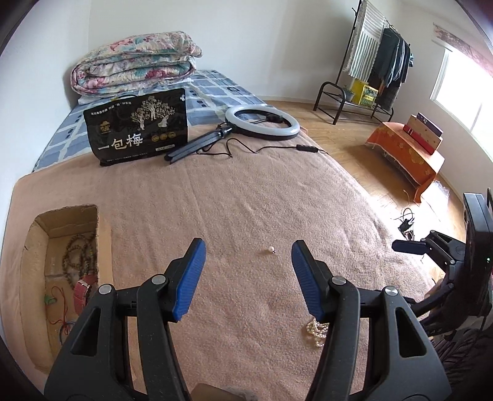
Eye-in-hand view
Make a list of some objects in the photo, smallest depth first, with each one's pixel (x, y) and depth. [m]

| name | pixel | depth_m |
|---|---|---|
| black snack bag | [127, 129] | 0.333 |
| ring light | [233, 123] | 0.531 |
| folded floral quilt | [138, 62] | 0.684 |

